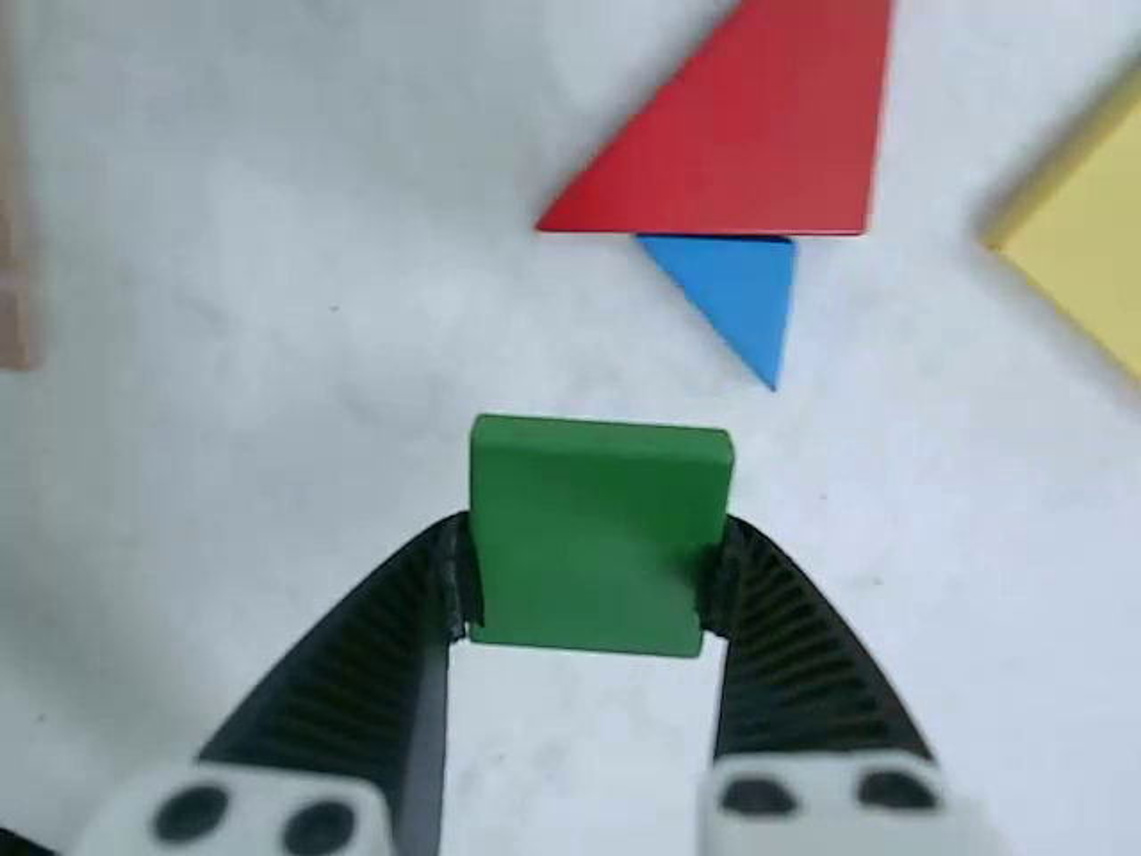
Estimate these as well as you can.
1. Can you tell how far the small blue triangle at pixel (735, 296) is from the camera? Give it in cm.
roughly 17.2 centimeters
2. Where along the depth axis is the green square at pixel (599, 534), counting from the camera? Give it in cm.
roughly 12.4 centimeters
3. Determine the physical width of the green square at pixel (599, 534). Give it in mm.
roughly 39 millimeters
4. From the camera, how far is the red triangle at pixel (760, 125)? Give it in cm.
roughly 15.9 centimeters
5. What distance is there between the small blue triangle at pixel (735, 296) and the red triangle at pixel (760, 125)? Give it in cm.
roughly 3.4 centimeters
